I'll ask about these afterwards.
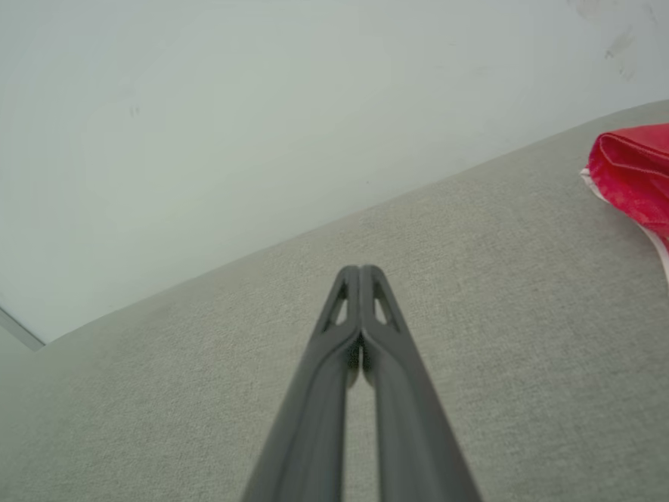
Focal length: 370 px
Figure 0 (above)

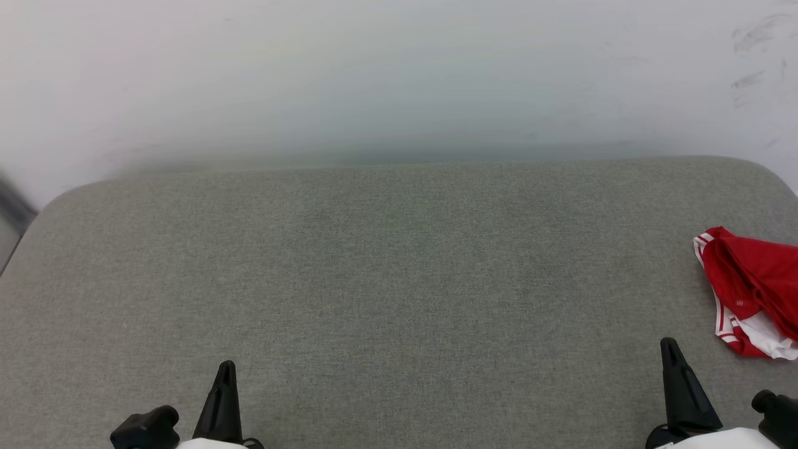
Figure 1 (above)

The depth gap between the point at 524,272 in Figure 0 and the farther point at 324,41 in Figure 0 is 31.5 cm.
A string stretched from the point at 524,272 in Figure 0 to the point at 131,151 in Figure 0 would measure 70.0 cm.
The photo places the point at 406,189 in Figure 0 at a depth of 67.8 cm.
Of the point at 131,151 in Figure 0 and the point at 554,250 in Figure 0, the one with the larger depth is the point at 131,151 in Figure 0.
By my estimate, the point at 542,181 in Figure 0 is 33.6 cm from the camera.
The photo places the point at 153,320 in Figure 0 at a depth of 48.5 cm.
